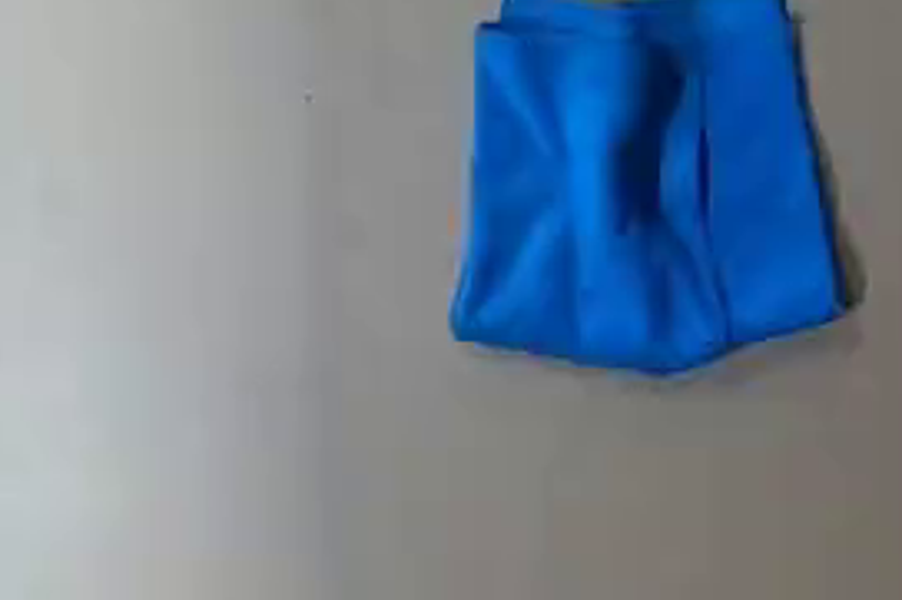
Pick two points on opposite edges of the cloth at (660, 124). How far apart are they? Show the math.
Actual size ≈ 13.7 cm
Edges: (476, 152), (804, 104)
Apparent size = √((804 - 476)² + (152 - 104)²) = 331 px
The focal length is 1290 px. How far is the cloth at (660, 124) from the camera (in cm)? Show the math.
Depth = focal length · actual size / apparent size = 1290 · 13.7 / 331 = 53.4 cm
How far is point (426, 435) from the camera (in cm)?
57.0
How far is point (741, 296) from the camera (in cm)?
54.1
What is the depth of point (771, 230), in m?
0.54
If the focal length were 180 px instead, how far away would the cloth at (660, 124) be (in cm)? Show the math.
Depth = focal length · actual size / apparent size = 180 · 13.7 / 331 = 7.5 cm
